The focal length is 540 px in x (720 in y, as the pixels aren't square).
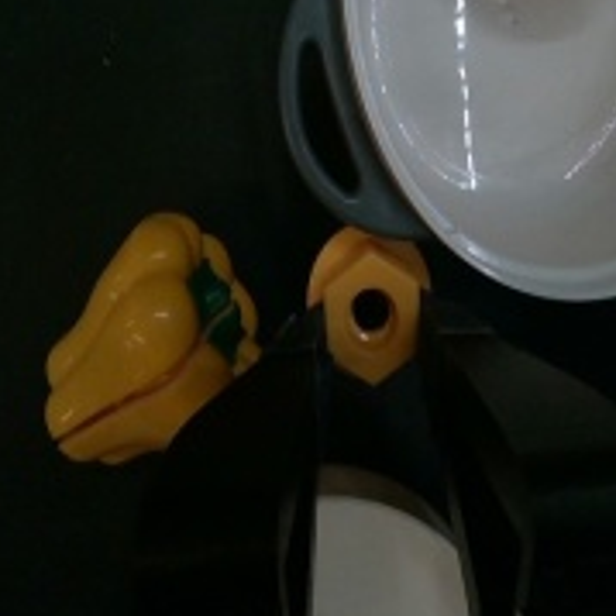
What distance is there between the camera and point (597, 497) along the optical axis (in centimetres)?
7.1

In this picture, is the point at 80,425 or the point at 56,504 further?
the point at 56,504

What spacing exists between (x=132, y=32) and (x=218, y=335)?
8.0 cm

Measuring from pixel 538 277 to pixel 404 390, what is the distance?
64 millimetres

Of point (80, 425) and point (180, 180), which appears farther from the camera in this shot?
point (180, 180)

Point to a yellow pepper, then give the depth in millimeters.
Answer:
(139,338), 142 millimeters

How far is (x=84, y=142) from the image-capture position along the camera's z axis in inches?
6.94

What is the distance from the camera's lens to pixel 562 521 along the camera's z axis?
0.232ft

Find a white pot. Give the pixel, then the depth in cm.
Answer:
[559, 63], 16.4 cm

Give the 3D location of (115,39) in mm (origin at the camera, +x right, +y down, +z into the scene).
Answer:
(-61, -64, 172)

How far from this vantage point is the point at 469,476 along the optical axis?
0.371ft

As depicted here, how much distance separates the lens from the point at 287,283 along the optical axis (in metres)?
0.183

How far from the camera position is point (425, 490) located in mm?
190

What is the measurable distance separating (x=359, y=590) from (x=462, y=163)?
116mm

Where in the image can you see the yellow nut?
(363, 304)

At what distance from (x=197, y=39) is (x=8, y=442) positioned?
119mm

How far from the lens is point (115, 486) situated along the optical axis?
19.3cm

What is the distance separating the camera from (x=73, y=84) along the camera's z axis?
0.569ft

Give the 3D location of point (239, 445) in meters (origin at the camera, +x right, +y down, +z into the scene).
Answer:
(-0.010, 0.016, 0.085)
